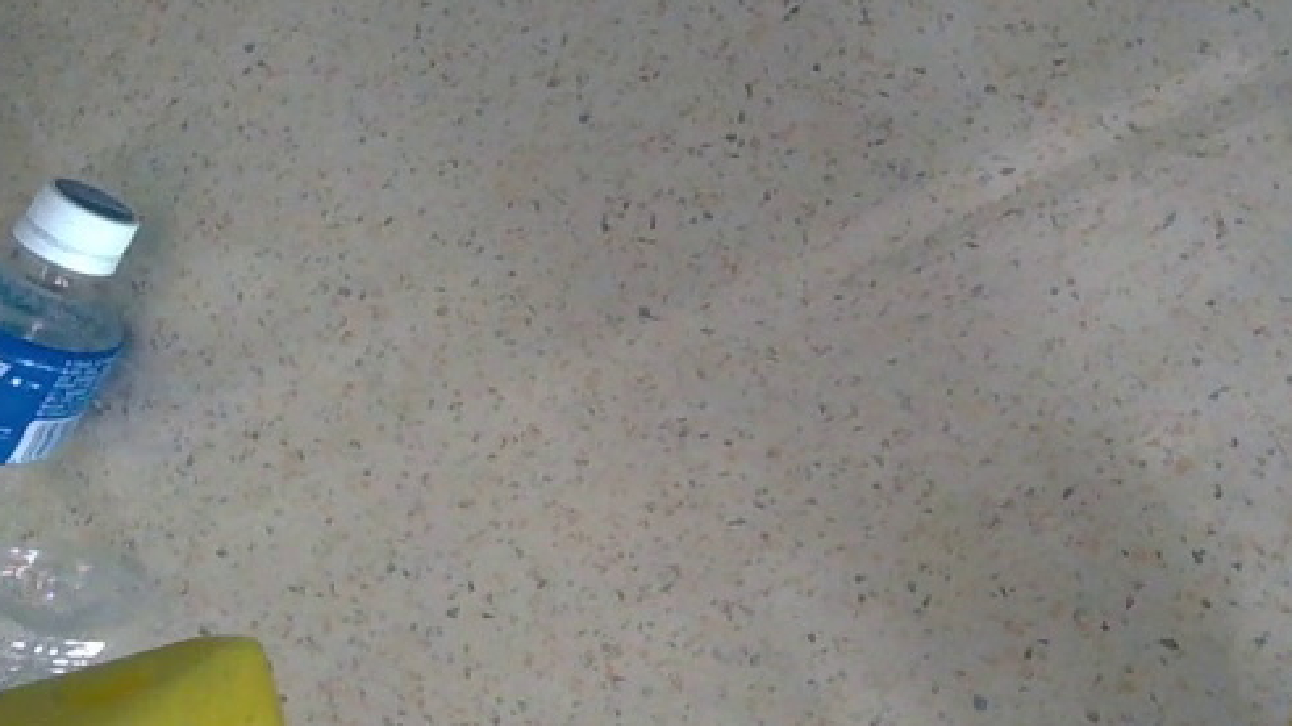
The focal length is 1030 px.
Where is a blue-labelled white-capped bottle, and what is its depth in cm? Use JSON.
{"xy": [22, 332], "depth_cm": 32.4}
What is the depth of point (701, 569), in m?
0.30
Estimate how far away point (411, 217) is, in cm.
34.4
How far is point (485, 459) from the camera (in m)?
0.32
